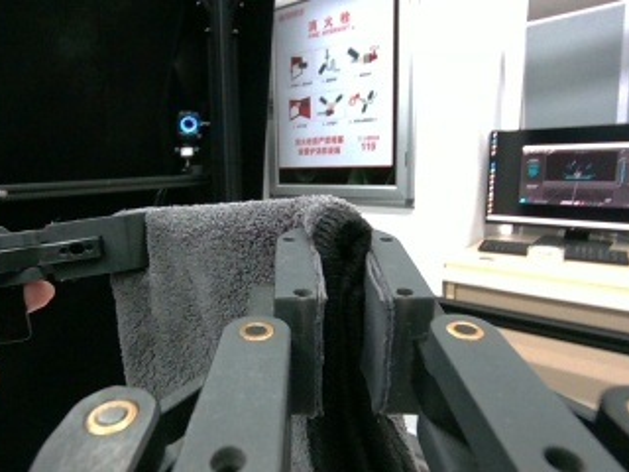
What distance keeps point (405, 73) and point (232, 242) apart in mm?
1352

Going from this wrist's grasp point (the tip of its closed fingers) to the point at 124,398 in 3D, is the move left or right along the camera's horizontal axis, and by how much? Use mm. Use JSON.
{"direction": "left", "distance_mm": 30}

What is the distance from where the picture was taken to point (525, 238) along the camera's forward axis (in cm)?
164.0

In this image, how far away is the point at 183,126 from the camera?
56.86 inches

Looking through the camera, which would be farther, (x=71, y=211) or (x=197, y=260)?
(x=71, y=211)

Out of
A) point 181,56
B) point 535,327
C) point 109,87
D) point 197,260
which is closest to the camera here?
point 197,260

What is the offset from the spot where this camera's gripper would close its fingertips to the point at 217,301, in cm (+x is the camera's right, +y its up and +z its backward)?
(-3.7, -1.4, -2.9)

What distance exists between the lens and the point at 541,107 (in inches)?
68.47

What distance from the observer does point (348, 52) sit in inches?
57.35

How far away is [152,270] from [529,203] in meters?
1.68

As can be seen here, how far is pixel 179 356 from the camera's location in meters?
0.17

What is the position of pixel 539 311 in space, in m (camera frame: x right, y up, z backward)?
(0.633, -0.214, -1.227)

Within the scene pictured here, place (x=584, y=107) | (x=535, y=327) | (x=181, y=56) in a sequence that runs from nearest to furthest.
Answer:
1. (x=535, y=327)
2. (x=181, y=56)
3. (x=584, y=107)

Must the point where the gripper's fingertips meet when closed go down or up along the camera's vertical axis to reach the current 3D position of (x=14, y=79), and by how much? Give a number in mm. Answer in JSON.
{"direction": "up", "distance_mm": 413}

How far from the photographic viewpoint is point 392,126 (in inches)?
55.44

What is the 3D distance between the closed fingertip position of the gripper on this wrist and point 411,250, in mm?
1384

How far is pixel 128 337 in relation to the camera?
0.600ft

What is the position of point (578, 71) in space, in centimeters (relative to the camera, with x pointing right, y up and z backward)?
(99.7, 62.1, -164.9)

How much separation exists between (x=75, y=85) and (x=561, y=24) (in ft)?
5.67

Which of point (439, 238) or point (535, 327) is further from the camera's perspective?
point (439, 238)

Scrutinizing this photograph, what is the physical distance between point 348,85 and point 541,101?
0.83 metres

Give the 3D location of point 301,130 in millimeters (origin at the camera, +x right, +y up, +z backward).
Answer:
(-50, 399, -1619)

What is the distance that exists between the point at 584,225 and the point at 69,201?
1674 millimetres

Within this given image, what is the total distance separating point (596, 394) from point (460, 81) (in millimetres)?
1044

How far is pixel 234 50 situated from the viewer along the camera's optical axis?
56.09 inches

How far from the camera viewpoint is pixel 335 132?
1536 millimetres

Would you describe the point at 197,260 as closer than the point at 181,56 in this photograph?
Yes
